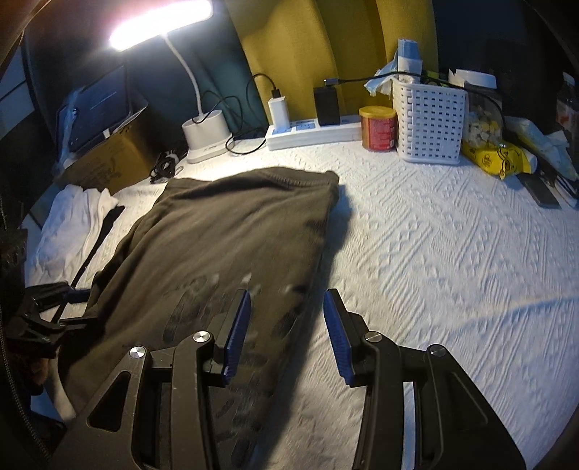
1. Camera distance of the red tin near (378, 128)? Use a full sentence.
The z-distance from the camera to the red tin near (378, 128) is 0.277 metres.
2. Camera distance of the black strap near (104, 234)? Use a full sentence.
The z-distance from the camera to the black strap near (104, 234) is 0.297 metres.
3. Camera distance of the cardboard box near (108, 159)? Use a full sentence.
The z-distance from the camera to the cardboard box near (108, 159) is 0.344 metres.
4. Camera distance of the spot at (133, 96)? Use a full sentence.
The z-distance from the camera to the spot at (133, 96) is 0.312 metres.
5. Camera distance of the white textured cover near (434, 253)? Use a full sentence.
The z-distance from the camera to the white textured cover near (434, 253) is 0.167 metres.
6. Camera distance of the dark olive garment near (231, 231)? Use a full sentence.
The z-distance from the camera to the dark olive garment near (231, 231) is 0.217 metres.
